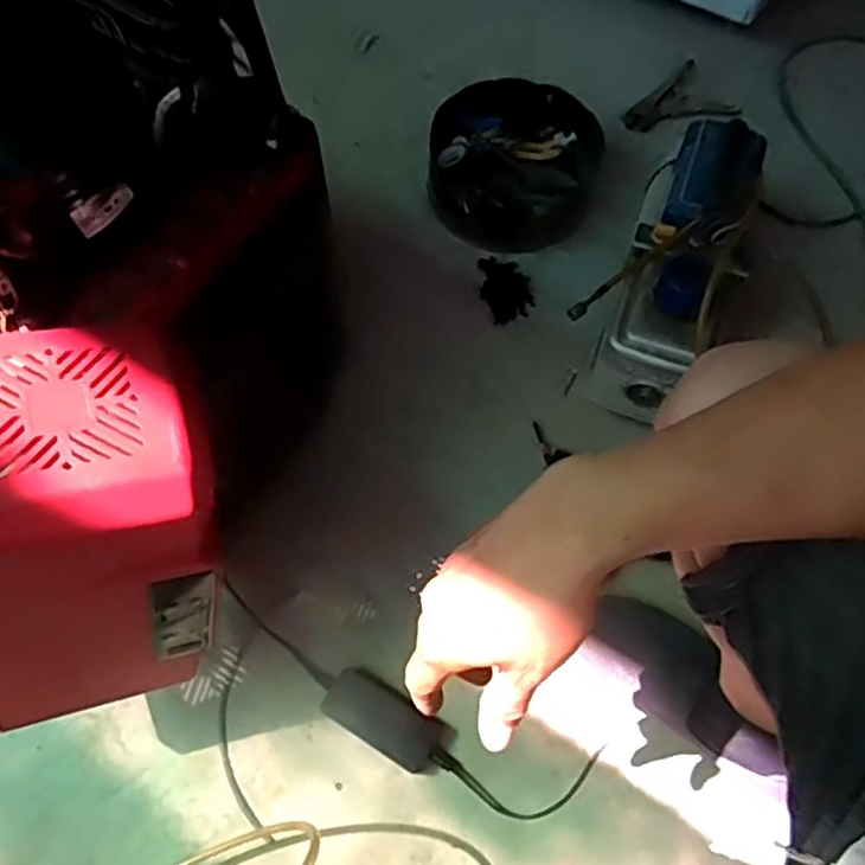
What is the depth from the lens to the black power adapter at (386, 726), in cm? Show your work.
Opposite edges: (333, 678), (438, 750)
Real size parallel to the image plane ≈ 13.1 cm
Apparent size = sqrt((438 - 333)^2 + (750 - 678)^2) = 127 px
Focal length ≈ 750 px
Distance from the camera = focal length * real size / apparent size = 750 * 13.1 / 127 = 77.4 cm
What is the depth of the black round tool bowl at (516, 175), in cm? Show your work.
Opposite edges: (429, 153), (604, 153)
Real size parallel to the image plane ≈ 24.6 cm
Apparent size = 604 - 429 = 175 px
Distance from the camera = focal length * real size / apparent size = 750 * 24.6 / 175 = 105.4 cm
